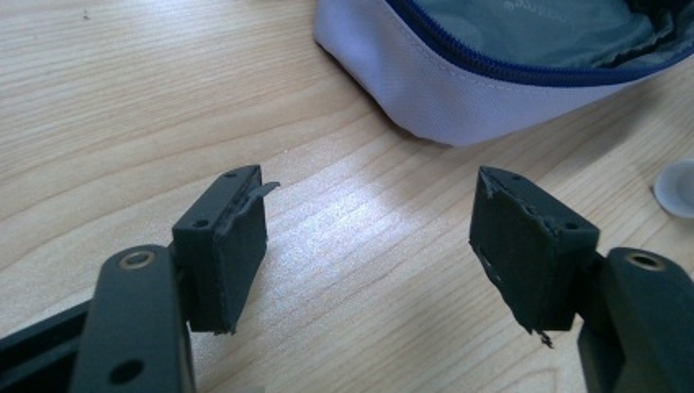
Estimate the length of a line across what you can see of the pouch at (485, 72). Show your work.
Real size: about 12.0 cm
Edges: (351, 72), (657, 72)
Size in pixels = 657 - 351 = 306 px
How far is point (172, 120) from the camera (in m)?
0.132
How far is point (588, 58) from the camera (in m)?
0.188
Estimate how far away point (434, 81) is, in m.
0.119
